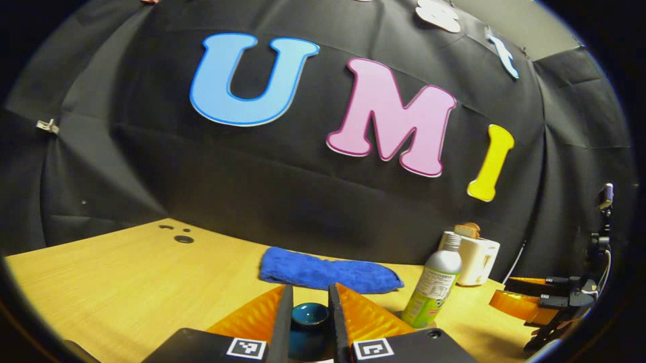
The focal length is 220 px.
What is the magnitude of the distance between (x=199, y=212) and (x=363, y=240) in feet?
1.650

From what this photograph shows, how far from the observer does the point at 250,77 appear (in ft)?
1.662

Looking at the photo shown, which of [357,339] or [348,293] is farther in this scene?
[348,293]

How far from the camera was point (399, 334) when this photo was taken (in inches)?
2.82

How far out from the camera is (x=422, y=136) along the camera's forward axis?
0.558 m

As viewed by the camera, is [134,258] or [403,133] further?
[403,133]

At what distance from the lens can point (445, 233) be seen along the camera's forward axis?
0.615 meters

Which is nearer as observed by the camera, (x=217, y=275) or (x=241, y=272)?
(x=217, y=275)

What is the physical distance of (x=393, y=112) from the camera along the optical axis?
1.816ft

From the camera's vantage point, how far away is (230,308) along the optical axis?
252mm

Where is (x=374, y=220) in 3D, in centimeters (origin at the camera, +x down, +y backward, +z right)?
(12.4, -59.4, 14.9)

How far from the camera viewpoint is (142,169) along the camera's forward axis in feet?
1.639

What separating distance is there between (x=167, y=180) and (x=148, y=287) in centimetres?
42.4

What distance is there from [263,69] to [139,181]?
1.798 ft

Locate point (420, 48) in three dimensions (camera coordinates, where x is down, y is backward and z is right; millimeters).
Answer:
(-526, -561, 347)

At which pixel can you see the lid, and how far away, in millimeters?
(310, 319), 106 millimeters

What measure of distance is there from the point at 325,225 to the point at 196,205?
38.8 centimetres

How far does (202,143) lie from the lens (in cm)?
51.9
